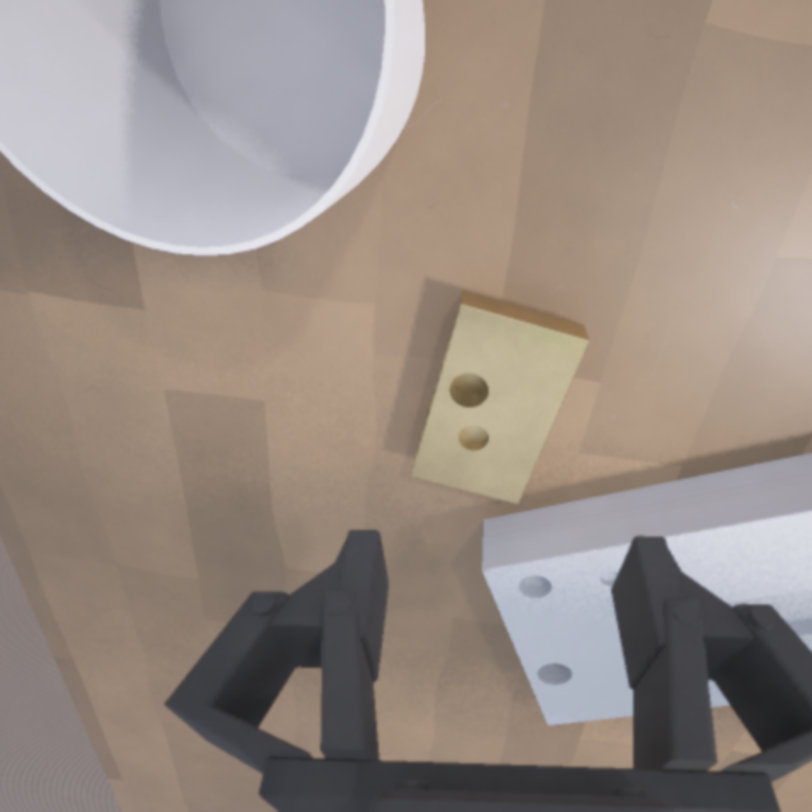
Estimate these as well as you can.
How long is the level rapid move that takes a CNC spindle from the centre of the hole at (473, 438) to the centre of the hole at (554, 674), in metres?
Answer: Roughly 0.158 m.
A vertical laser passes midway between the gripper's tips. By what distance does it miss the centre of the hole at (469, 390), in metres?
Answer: Roughly 0.025 m.
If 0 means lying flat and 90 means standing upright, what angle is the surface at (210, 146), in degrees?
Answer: Roughly 83°.
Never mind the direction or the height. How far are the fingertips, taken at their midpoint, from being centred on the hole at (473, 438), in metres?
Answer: Roughly 0.048 m.
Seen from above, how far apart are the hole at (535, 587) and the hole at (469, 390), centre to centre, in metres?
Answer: Roughly 0.110 m.
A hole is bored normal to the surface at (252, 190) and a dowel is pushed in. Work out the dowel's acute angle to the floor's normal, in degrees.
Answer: Roughly 85°.
